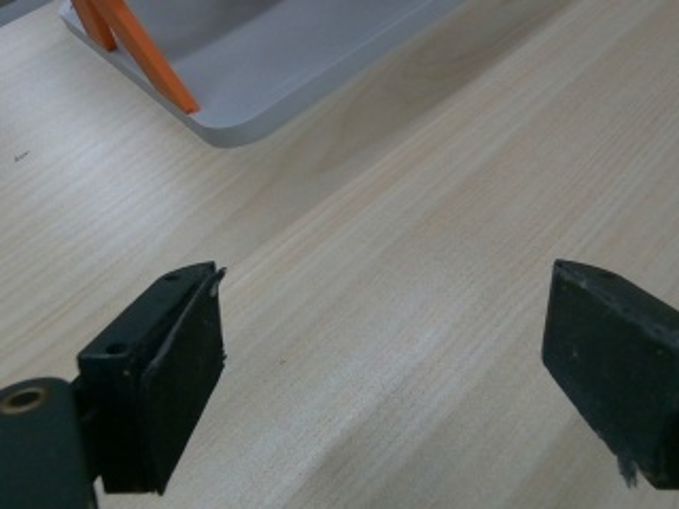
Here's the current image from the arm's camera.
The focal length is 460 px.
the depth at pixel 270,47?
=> 0.263 m
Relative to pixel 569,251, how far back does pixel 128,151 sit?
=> 0.084 m
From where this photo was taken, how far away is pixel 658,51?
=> 0.210 m
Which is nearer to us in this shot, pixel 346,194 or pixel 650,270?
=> pixel 650,270
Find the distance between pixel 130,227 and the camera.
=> 0.208 m
